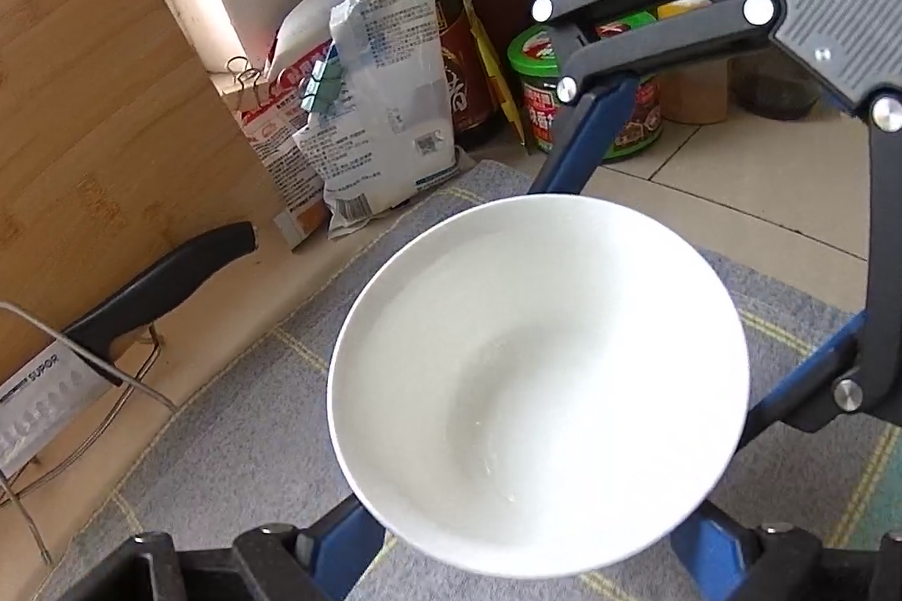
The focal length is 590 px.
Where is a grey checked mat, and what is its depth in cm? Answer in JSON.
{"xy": [238, 458], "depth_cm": 28.6}
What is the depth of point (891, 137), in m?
0.099
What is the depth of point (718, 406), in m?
0.140
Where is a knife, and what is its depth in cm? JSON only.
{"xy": [65, 364], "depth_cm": 25.2}
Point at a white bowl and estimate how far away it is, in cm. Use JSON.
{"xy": [539, 384], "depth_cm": 18.3}
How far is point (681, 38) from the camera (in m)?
0.129
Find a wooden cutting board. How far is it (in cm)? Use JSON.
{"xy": [58, 146], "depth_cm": 23.1}
